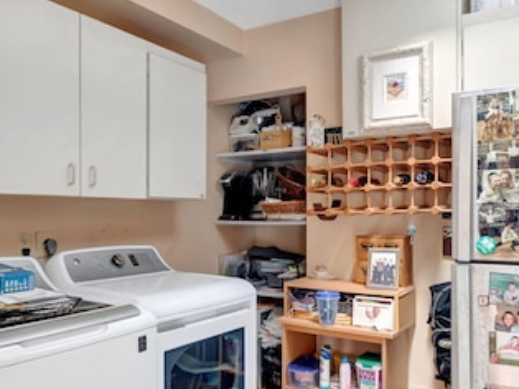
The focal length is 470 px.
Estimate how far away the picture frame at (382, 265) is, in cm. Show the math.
Edges: (382, 247), (382, 288)
Actual size: about 21.6 cm
Size in pixels = 288 - 247 = 41 px
Distance from the camera = focal length * actual size / size in pixels = 470 * 21.6 / 41 = 247.6 cm
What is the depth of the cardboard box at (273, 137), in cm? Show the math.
Edges: (258, 137), (292, 137)
Actual size: about 21.7 cm
Size in pixels = 292 - 258 = 34 px
Distance from the camera = focal length * actual size / size in pixels = 470 * 21.7 / 34 = 300.0 cm
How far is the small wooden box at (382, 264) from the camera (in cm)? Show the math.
Edges: (354, 261), (412, 261)
Actual size: about 31.0 cm
Size in pixels = 412 - 354 = 58 px
Distance from the camera = focal length * actual size / size in pixels = 470 * 31.0 / 58 = 251.2 cm
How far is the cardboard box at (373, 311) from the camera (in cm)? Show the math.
Edges: (351, 313), (394, 313)
Actual size: about 21.4 cm
Size in pixels = 394 - 351 = 43 px
Distance from the camera = focal length * actual size / size in pixels = 470 * 21.4 / 43 = 233.9 cm
